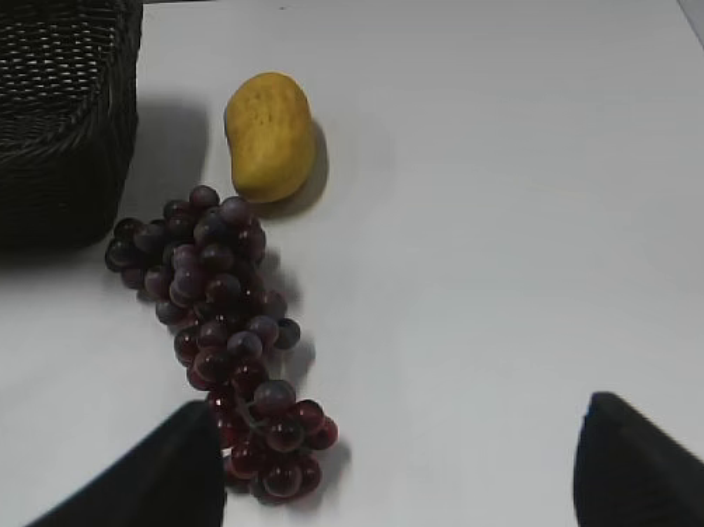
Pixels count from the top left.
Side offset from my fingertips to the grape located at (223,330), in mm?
89 mm left, roughly.
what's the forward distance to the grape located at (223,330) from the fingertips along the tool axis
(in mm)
Estimated 225 mm.
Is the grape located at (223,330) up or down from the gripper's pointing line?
It's down.
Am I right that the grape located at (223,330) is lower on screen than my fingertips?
No.
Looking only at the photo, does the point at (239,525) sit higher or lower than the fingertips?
In the photo, the point at (239,525) appears lower than the fingertips.
